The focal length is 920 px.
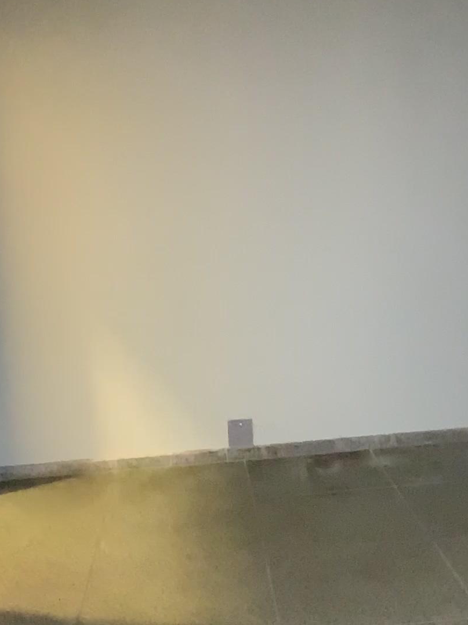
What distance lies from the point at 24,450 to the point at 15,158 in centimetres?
149

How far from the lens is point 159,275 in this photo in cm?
479

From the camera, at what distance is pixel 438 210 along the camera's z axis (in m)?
4.82

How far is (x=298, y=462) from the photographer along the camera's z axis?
4.76 meters

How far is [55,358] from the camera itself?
482cm

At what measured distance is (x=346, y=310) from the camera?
15.9 feet

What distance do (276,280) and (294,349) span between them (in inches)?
15.0

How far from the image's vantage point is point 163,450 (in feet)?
16.1

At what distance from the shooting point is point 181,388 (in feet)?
16.0

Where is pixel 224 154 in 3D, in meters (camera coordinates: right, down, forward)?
(-0.04, -0.80, 4.73)

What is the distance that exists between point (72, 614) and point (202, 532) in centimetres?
85

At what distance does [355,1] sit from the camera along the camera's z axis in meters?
4.65

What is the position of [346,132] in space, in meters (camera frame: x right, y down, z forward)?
(0.58, -0.92, 4.74)

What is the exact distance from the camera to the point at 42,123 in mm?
4658

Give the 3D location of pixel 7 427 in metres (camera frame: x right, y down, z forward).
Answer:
(-1.18, 0.61, 4.86)

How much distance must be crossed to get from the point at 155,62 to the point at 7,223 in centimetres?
108
